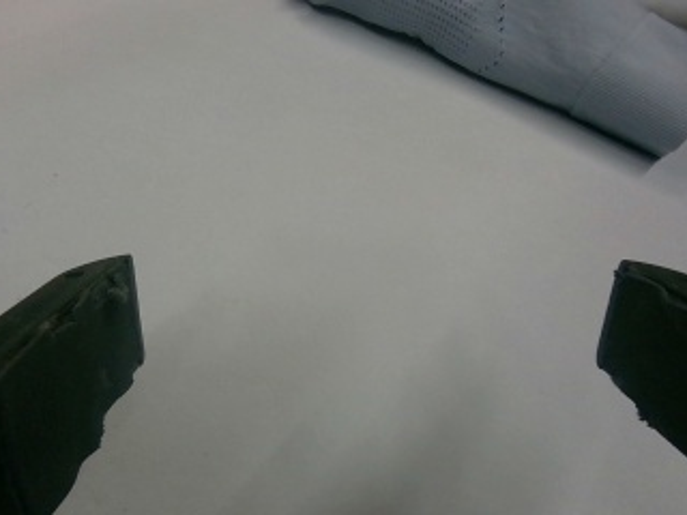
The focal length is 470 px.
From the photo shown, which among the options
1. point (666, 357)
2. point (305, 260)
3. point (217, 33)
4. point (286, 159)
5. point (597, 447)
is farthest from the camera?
point (217, 33)

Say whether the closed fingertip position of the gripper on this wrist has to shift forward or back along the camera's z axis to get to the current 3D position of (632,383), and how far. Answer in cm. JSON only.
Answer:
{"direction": "back", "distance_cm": 3.1}

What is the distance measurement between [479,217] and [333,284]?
7.8 cm

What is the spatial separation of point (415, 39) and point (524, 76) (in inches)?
3.27

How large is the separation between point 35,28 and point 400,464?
313 mm

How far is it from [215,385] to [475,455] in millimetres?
83

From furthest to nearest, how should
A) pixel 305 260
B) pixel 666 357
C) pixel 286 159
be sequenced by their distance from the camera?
1. pixel 286 159
2. pixel 305 260
3. pixel 666 357

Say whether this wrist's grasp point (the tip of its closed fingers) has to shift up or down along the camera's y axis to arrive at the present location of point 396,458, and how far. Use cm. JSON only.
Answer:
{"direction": "down", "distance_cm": 5.3}

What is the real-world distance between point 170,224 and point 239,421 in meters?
0.088

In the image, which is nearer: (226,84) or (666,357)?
(666,357)

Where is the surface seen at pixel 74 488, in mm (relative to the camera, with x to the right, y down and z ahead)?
(-73, 63, 123)

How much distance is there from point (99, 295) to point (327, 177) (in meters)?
0.154

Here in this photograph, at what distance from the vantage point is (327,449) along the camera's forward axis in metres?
0.139

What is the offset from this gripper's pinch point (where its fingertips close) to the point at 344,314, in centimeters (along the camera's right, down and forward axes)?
(-0.5, 1.3, 5.6)

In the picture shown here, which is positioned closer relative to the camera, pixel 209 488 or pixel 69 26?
pixel 209 488

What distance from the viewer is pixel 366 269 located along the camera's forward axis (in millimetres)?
185

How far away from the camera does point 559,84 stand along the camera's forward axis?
262 mm

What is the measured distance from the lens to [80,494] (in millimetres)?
122

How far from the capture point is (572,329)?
17.8 cm

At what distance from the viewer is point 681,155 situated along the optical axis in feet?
0.858

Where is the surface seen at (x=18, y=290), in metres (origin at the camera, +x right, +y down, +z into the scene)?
(-0.115, 0.012, 0.159)

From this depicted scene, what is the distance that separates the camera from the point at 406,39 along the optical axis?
1.022 ft

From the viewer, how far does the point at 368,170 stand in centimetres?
22.3

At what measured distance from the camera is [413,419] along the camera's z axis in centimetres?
14.8

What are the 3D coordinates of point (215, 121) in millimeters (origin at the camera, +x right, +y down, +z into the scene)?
(-65, -69, 234)

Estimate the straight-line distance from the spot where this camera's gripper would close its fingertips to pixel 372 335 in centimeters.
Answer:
5.6

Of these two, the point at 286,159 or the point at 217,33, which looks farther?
the point at 217,33
